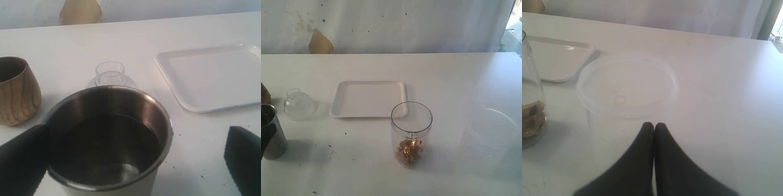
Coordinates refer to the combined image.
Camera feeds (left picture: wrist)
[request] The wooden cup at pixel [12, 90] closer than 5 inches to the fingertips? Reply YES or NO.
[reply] NO
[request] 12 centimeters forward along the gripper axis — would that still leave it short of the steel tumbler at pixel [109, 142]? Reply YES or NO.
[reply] NO
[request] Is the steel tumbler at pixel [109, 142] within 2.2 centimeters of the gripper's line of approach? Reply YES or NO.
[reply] NO
